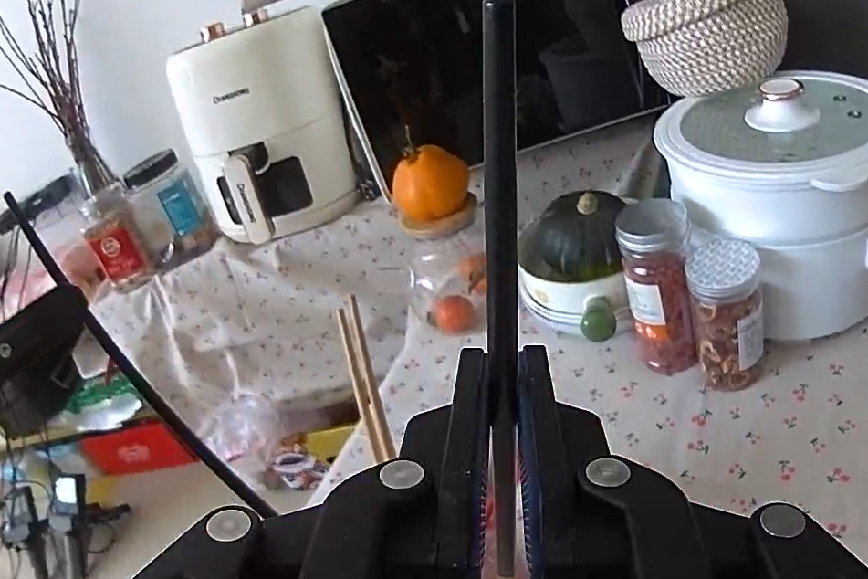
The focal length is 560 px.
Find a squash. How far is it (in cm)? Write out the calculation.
Position in the image: (570, 243)
Opposite edges: (568, 282), (574, 193)
Size in the image = √((574 - 568)² + (282 - 193)²) = 89 px
Actual size ≈ 9.0 cm
Distance = focal length · actual size / size in the image = 560 · 9.0 / 89 = 56.6 cm
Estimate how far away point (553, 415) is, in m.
0.095
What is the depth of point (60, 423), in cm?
78.1
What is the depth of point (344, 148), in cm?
75.2
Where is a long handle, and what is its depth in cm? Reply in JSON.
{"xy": [504, 136], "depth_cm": 9.7}
